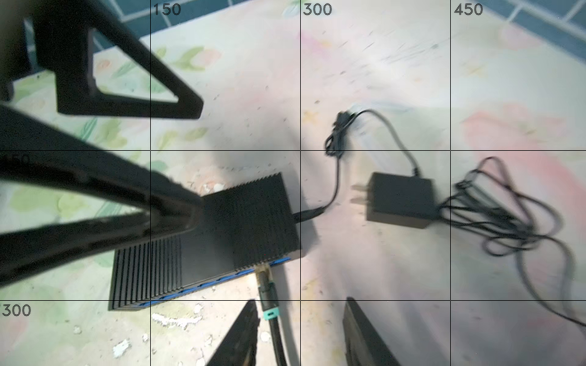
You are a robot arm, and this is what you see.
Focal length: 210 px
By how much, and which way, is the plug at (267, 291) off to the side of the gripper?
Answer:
Left by 2.1 cm.
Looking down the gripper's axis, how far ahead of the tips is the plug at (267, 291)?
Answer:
4.1 cm.
